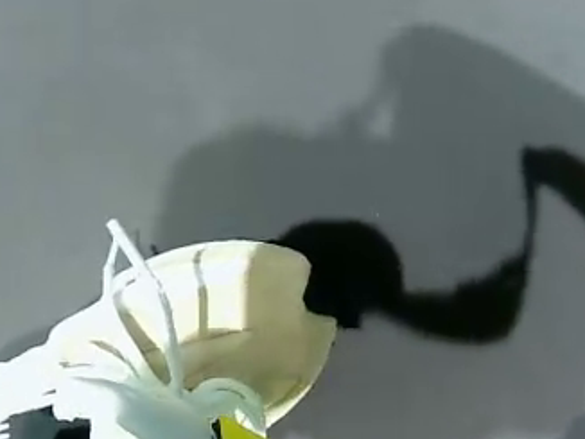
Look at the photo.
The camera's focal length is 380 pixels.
1. Guess how far pixel (259, 8) is from the lens. Use cm. Format: JSON
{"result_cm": 21.6}
2. Find which of pixel (305, 99) and pixel (198, 285) lies farther from the camera. Format: JSON
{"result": "pixel (305, 99)"}
3. Any idea how far pixel (259, 8) is from pixel (447, 183)? Use cm. Format: JSON
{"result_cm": 15.3}
4. Give me the range from the camera to pixel (485, 384). Use cm. Format: JSON
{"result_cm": 19.7}
